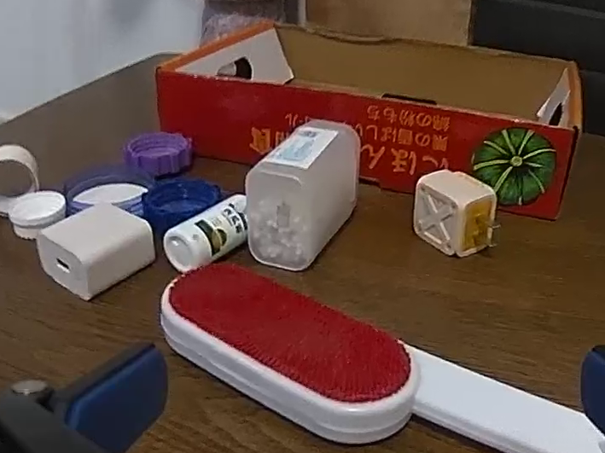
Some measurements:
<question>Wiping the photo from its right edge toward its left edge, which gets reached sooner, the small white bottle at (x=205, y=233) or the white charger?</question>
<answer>the small white bottle</answer>
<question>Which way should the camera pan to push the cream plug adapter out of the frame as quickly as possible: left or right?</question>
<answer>left</answer>
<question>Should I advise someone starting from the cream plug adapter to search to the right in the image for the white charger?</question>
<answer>no</answer>
